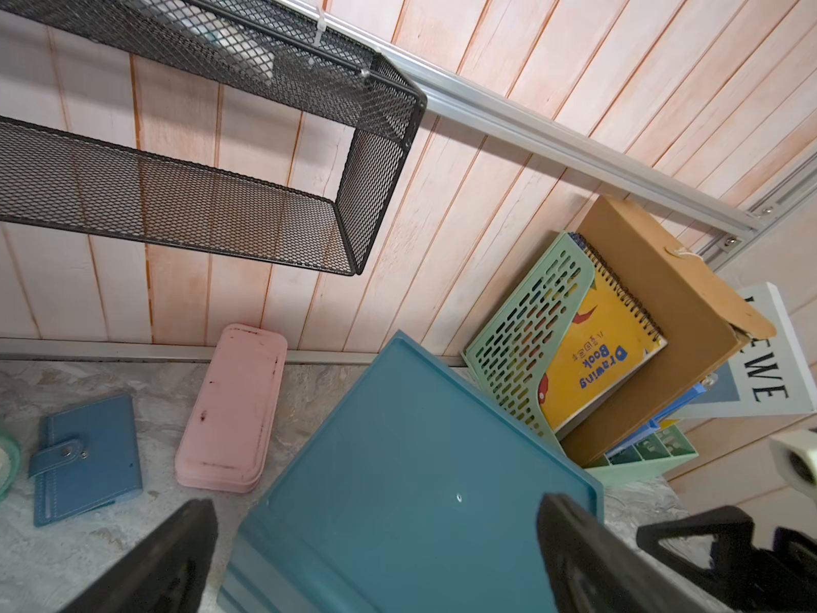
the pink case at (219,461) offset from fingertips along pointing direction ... 0.196 m
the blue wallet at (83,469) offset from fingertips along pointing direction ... 0.167 m
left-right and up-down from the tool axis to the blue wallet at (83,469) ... left: 0.279 m and down: 0.184 m
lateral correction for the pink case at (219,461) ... left
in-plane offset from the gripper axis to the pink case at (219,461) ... left: 0.165 m and down: 0.206 m
